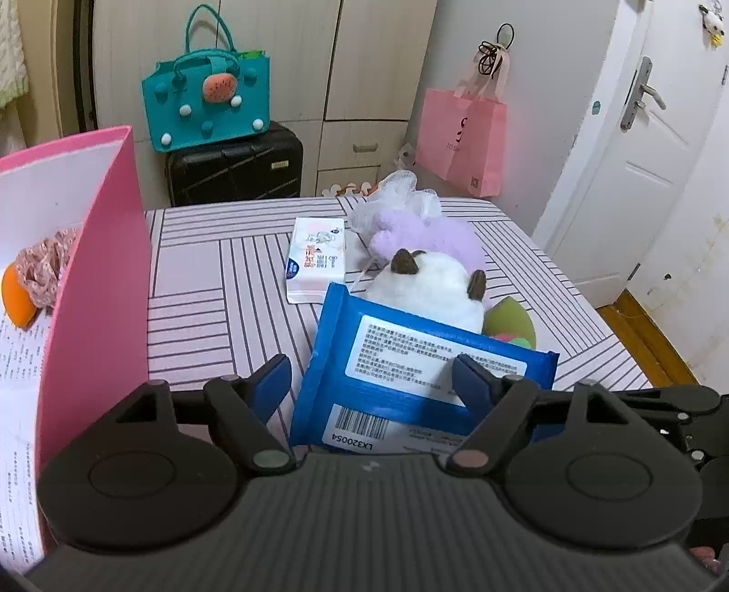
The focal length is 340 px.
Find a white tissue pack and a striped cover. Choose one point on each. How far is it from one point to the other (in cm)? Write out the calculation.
White tissue pack: pixel (317, 260), depth: about 24.4 cm
Striped cover: pixel (205, 283), depth: about 23.5 cm
Gap across the image: about 8.7 cm
Depth gap = 24.4 - 23.5 = 0.9 cm
Distance = sqrt(gap across the image^2 + depth gap^2) = sqrt(8.7^2 + 0.9^2) = 8.7 cm
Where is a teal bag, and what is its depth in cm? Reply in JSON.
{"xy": [205, 105], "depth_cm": 63.0}
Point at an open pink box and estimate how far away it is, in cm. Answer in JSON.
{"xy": [100, 273], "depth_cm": 11.4}
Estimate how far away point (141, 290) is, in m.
0.191
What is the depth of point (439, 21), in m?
0.908
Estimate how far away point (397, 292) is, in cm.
18.3
